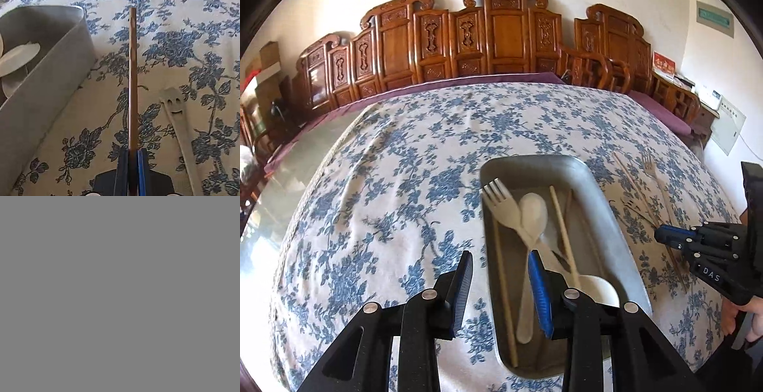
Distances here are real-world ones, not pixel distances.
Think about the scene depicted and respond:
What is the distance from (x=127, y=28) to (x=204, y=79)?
0.382 feet

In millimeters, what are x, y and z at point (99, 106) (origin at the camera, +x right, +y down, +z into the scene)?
(-17, 7, 187)

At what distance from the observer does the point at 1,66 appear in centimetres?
19.5

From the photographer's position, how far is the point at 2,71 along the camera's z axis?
194 mm

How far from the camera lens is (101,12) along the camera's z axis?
29.3 centimetres

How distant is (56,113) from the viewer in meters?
0.18

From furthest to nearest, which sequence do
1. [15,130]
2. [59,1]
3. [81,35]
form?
[59,1]
[81,35]
[15,130]

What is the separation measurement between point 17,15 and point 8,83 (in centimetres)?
9.3

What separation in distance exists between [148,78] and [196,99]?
47mm

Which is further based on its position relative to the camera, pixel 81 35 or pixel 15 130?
pixel 81 35

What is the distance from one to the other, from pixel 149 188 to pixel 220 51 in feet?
0.58

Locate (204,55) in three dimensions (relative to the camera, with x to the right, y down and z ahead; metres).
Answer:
(0.085, -0.043, 0.209)

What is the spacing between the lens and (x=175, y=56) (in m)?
0.21

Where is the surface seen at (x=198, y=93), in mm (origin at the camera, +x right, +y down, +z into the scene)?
(67, -4, 181)

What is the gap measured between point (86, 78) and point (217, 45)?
0.14 m

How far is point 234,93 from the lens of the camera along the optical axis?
0.17 meters

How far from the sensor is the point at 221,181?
0.13 metres

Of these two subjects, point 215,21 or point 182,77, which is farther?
point 215,21

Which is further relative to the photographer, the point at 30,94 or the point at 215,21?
the point at 215,21

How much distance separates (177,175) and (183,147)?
2.1cm

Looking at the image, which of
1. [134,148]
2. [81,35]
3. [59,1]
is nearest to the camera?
[134,148]

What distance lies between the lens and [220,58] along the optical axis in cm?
20.3

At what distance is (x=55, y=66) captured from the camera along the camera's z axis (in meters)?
0.17
